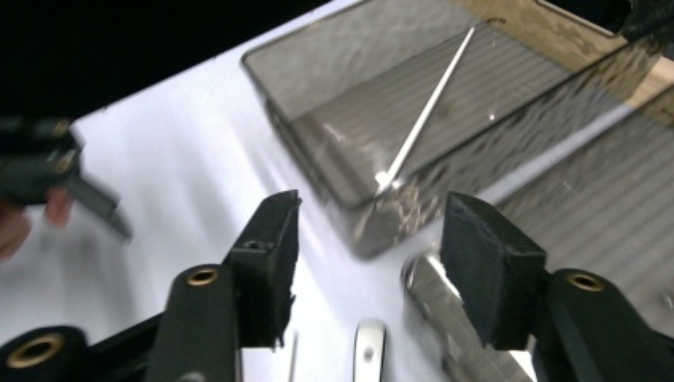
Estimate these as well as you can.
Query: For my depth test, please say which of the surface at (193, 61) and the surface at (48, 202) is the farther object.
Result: The surface at (193, 61)
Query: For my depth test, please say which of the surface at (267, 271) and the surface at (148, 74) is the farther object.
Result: The surface at (148, 74)
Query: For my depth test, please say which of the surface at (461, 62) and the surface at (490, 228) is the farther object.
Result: The surface at (461, 62)
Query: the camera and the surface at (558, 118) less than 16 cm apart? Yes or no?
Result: No
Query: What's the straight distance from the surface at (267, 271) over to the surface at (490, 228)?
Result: About 5.0 cm
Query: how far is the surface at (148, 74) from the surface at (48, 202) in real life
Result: About 29.6 cm
